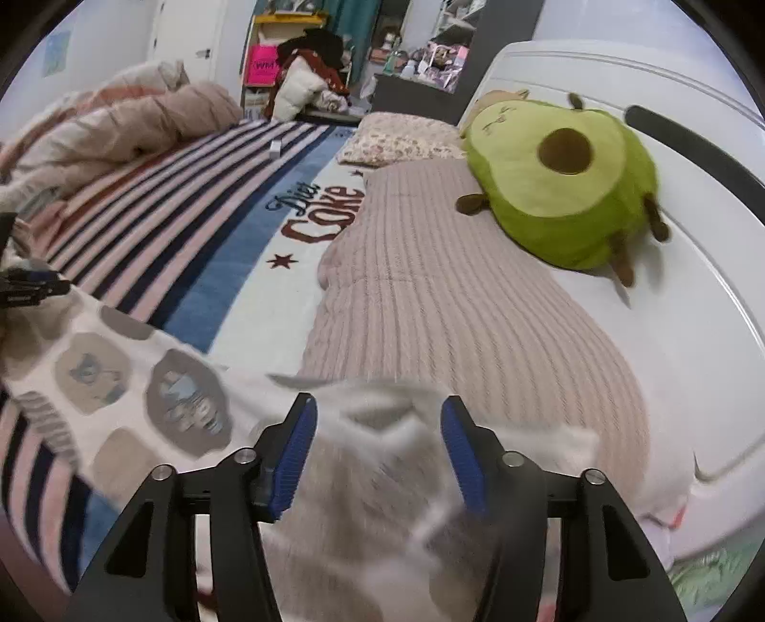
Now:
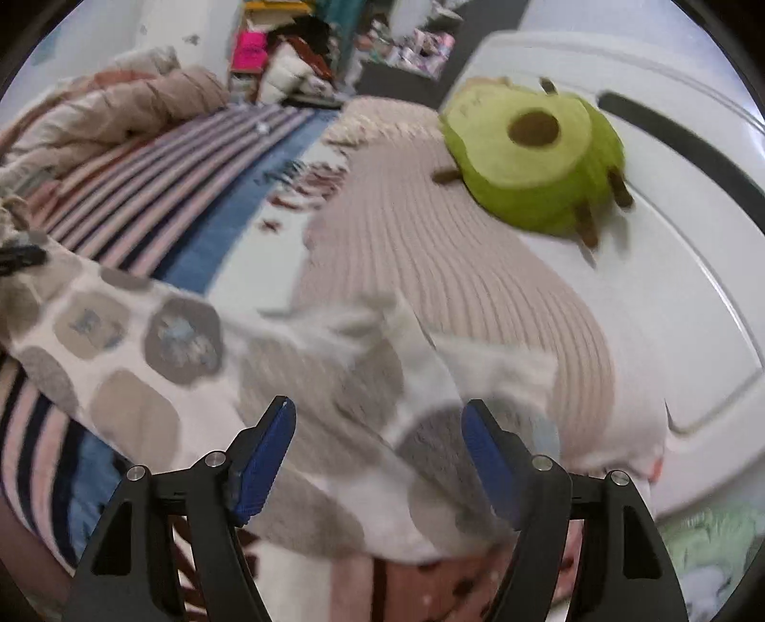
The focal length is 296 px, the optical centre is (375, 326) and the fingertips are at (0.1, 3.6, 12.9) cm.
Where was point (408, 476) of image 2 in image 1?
[433, 569]
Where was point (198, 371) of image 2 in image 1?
[202, 436]
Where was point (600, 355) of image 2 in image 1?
[635, 409]
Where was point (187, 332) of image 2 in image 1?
[191, 392]
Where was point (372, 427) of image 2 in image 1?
[399, 522]
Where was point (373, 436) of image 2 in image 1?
[399, 533]
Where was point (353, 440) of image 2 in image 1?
[374, 536]
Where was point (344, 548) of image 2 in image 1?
out of view
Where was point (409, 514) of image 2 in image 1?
[430, 597]
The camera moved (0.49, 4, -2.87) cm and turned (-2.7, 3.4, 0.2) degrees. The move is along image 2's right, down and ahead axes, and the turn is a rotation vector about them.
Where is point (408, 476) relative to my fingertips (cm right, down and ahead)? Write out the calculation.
In image 1: (433, 569)
Lens distortion: too large to triangulate
Estimated depth ~ 17.8 cm
Right of the camera ~ 2.2 cm
Down from the camera ~ 10.0 cm
From the fingertips = (right, down, depth) - fingertips = (2.2, 10.0, 17.8) - (0.1, 3.6, 12.9) = (2.1, 6.4, 4.9) cm
If I closed now, would that point be between the fingertips? no
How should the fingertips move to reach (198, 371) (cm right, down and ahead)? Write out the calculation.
In image 1: (202, 436)
Lens distortion: too large to triangulate
Estimated depth ~ 21.2 cm
Right of the camera ~ -14.8 cm
Down from the camera ~ 3.7 cm
From the fingertips = (right, down, depth) - fingertips = (-14.8, 3.7, 21.2) - (0.1, 3.6, 12.9) = (-14.9, 0.1, 8.3) cm
If I closed now, would that point be between the fingertips? no
